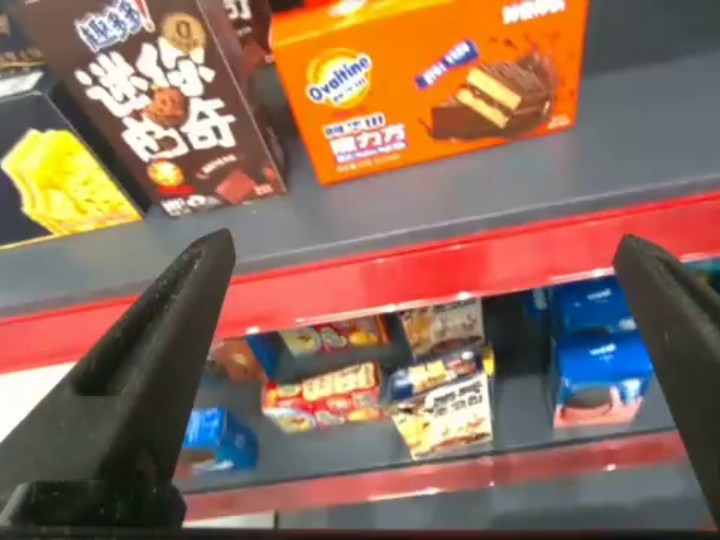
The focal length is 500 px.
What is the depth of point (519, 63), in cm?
28.6
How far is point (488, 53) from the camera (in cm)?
27.9
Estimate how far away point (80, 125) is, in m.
0.297
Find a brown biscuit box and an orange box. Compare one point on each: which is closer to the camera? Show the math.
Brown biscuit box: pixel (143, 54), depth ≈ 25.7 cm
Orange box: pixel (426, 80), depth ≈ 28.6 cm
Compare the depths: 25.7 < 28.6
Answer: brown biscuit box
